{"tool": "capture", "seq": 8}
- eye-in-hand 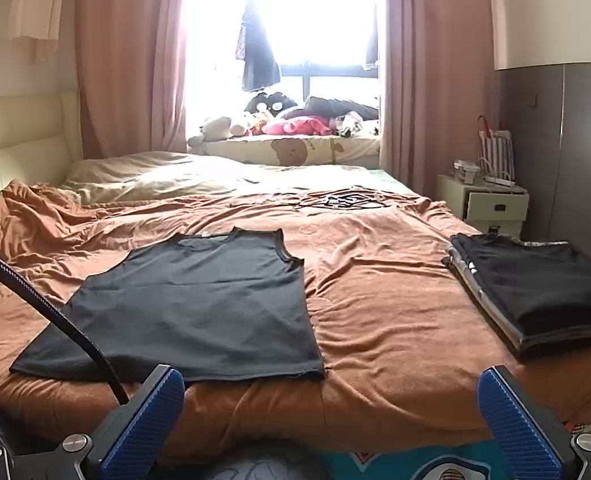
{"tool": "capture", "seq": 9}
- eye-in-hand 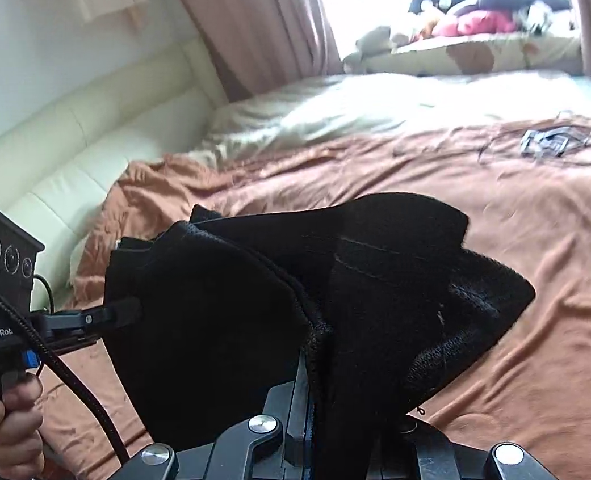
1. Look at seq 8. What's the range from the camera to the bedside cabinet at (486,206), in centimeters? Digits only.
163.0
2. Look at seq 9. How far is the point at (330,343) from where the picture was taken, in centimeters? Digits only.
10.3
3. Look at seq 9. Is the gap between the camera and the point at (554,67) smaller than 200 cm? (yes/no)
yes
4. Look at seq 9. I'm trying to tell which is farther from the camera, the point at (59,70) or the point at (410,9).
point at (410,9)
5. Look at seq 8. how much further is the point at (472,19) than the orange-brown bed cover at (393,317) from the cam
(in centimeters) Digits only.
113.5
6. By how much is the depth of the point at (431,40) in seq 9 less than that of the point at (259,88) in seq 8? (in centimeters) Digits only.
62.6
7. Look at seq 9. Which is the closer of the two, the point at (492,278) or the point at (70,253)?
point at (492,278)
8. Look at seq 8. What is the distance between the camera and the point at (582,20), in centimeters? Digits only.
104.6
